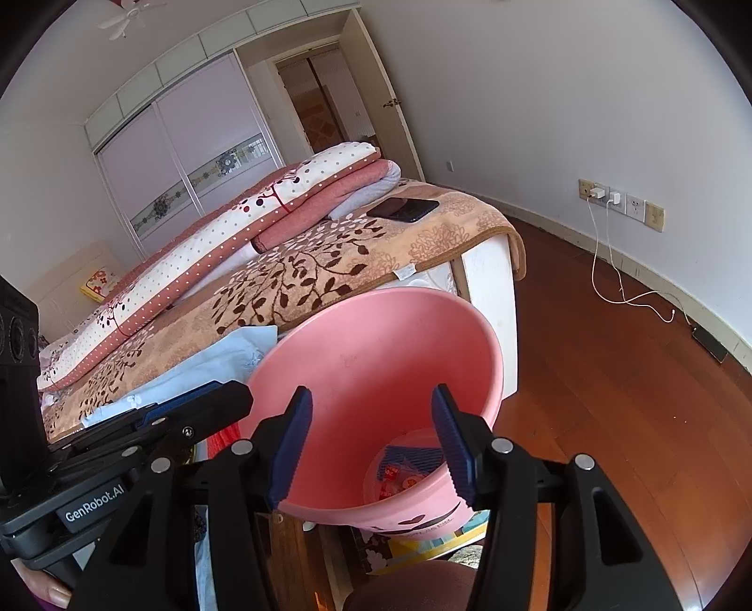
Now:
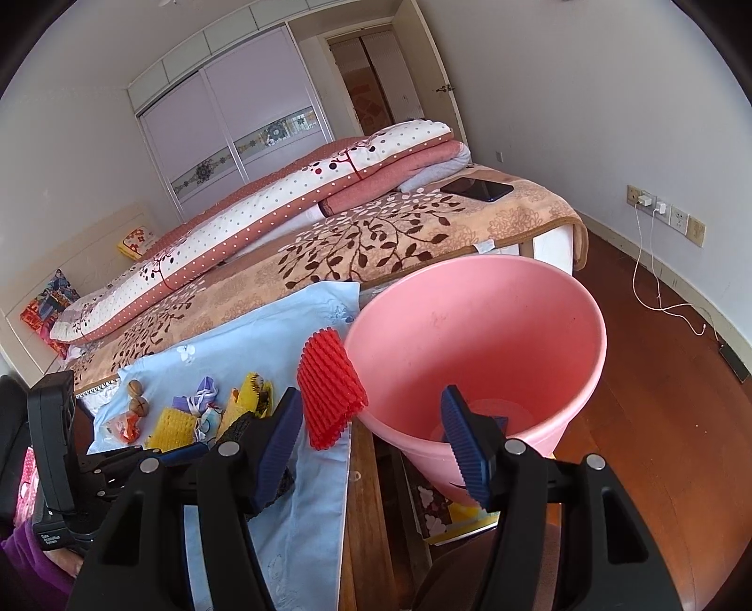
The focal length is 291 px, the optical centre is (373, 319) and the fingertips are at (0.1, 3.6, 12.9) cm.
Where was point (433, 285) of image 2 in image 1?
[335, 327]
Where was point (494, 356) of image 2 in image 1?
[416, 389]
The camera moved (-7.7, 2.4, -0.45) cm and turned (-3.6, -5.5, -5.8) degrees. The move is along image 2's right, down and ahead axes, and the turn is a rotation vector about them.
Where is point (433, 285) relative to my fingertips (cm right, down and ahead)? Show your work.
Same point in image 1: (335, 327)
Lens distortion: small
Corrected for the turn = (335, 327) rotated by (3.6, 5.5, 5.8) degrees = (363, 306)
Parallax in x = 363 - 433 = -70 px
Pixels from centre = 363 - 373 = -10 px
Depth = (focal length · move right - pixels from centre · move ahead) / parallax = (291 · (-7.7) - (-10) · (-0.45)) / (-70) = (-2240.7 - 4.5) / (-70) = -2245.2 / (-70) = 32.1 cm
Right of the camera = (x - centre x) · depth / focal length = (433 - 373) · 32.1 / 291 = 6.6 cm
Down from the camera = (y - centre y) · depth / focal length = (285 - 319) · 32.1 / 291 = -3.8 cm
Offset = (right, down, depth) - fingertips = (6.6, -3.8, 32.1) - (0.1, 3.6, 12.9) = (6.5, -7.4, 19.2) cm
Between the fingers? no
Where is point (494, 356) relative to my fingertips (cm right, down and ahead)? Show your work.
Same point in image 1: (416, 389)
Lens distortion: too large to triangulate
Estimated depth ≈ 34.8 cm
Right of the camera ≈ 15.6 cm
Down from the camera ≈ 4.7 cm
Offset = (right, down, depth) - fingertips = (15.6, 4.7, 34.8) - (0.1, 3.6, 12.9) = (15.5, 1.1, 21.9) cm
Between the fingers? no
